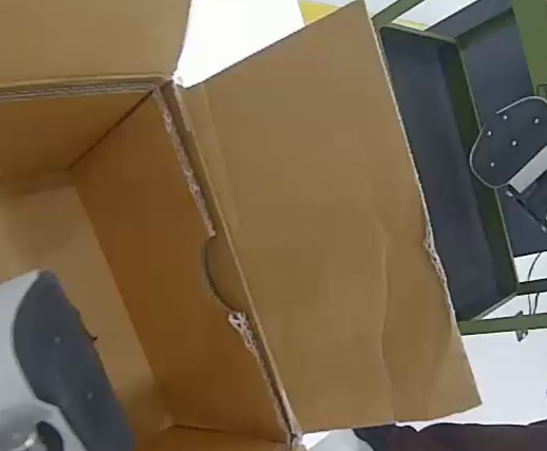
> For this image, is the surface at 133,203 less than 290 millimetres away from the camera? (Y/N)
N
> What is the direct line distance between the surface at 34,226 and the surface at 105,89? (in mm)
Best guess: 159 millimetres.
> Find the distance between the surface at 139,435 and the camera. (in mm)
The camera is 403 millimetres from the surface at 139,435.
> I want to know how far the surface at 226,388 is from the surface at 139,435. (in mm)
Roughly 113 millimetres in a straight line.
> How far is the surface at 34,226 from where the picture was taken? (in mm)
395 millimetres or so.
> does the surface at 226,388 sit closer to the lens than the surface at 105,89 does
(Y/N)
N
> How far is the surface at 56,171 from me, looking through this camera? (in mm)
Depth: 414 millimetres.
